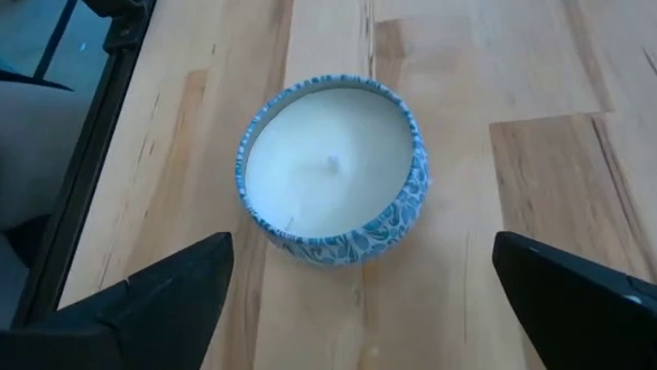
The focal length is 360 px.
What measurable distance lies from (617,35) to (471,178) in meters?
0.09

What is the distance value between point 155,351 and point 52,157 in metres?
0.66

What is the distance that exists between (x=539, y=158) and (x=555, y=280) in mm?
66

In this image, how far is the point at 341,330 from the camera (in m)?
0.13

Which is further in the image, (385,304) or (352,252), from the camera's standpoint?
(385,304)

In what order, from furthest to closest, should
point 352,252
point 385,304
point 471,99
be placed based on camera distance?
point 471,99, point 385,304, point 352,252

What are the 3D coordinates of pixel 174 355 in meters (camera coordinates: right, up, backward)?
(-0.032, -0.035, -0.076)

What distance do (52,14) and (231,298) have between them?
96.46 inches

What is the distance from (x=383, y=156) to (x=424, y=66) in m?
0.07

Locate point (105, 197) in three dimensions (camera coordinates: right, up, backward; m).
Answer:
(-0.109, -0.006, -0.180)

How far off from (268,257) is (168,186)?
0.211 feet

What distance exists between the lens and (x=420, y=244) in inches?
5.16

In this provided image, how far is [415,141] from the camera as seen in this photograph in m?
0.11

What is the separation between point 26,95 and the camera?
1.987 feet

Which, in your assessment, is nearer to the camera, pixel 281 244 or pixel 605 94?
pixel 281 244

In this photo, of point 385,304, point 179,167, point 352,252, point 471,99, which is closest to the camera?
point 352,252

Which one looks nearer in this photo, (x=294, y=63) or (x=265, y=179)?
(x=265, y=179)

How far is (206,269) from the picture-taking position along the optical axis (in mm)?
89

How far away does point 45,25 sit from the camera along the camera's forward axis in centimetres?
188.4

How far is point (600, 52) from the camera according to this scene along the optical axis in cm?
14.2

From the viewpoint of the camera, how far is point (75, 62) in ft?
5.55

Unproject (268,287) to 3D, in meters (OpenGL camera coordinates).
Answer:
(-0.023, -0.039, -0.140)

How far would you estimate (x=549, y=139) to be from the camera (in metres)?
0.13
